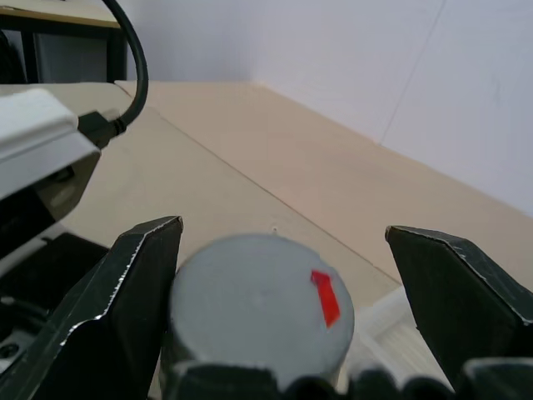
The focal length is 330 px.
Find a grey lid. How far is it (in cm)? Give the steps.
Location: (261, 303)
Edges: (171, 287), (353, 327)
Apparent span = √((353 − 171)² + (327 − 287)²) = 186 px
True span ≈ 4.4 cm
Distance = focal length × true span ÷ apparent span = 330 × 4.4 ÷ 186 = 7.8 cm
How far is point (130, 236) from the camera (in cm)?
7.5
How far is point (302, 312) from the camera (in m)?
0.075
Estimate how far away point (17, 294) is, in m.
0.116
